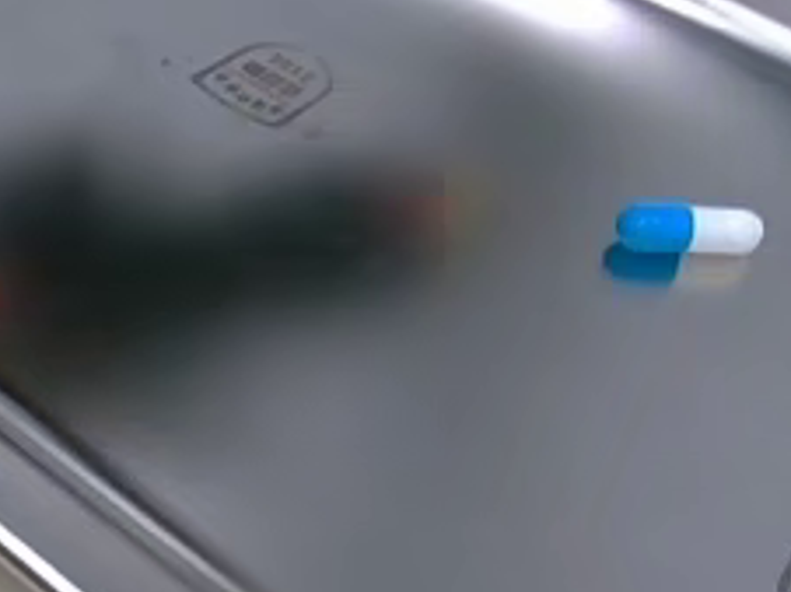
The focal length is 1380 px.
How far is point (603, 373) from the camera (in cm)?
20.1
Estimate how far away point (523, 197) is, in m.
0.225
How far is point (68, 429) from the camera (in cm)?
18.6
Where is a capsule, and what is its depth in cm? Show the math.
Pixel: (652, 229)
Edges: (617, 229), (761, 229)
Size in the image = 761 - 617 = 144 px
Physical size ≈ 2.3 cm
Depth = focal length * physical size / size in the image = 1380 * 2.3 / 144 = 22.0 cm
